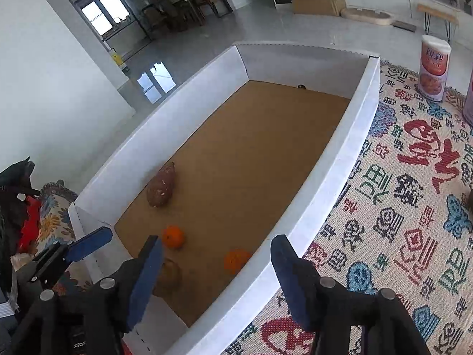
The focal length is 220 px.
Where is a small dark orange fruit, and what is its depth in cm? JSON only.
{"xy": [173, 237], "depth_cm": 28.9}
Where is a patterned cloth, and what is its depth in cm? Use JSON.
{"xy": [400, 228], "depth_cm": 18.9}
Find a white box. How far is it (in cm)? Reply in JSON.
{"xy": [161, 343], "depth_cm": 17.9}
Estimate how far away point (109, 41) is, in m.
3.798
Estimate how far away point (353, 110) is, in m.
0.190
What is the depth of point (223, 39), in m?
2.292
